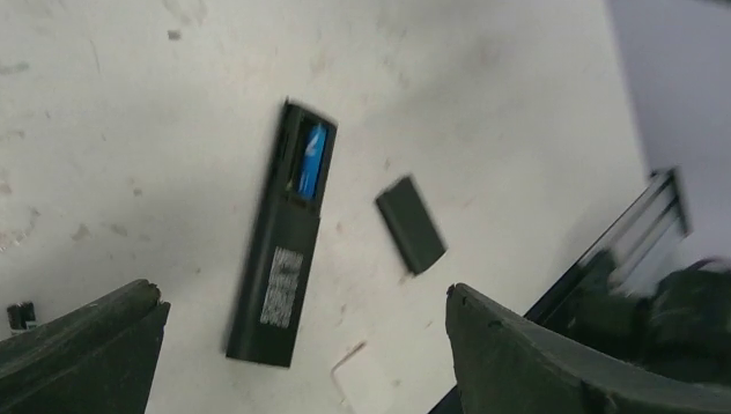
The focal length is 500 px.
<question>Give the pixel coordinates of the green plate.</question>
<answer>can't see any green plate</answer>
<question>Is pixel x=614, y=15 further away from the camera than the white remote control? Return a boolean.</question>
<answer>no white remote control in this image</answer>
<question>Which one is farther, camera-wise: pixel x=252, y=94 or pixel x=14, y=283?</question>
<answer>pixel x=252, y=94</answer>
<question>How far away does pixel x=156, y=45 sit from the point where this was shot? Roughly is fine. Write numbers in words.</question>
<answer>twenty-five centimetres</answer>
<question>Distance from pixel x=329, y=237 to the blue battery at x=311, y=160? Roughly is fine. Write numbers in words.</question>
<answer>five centimetres</answer>
<question>Could you estimate how far the black remote is from the camera? Roughly is fine. Write numbers in words.</question>
<answer>twenty-eight centimetres</answer>
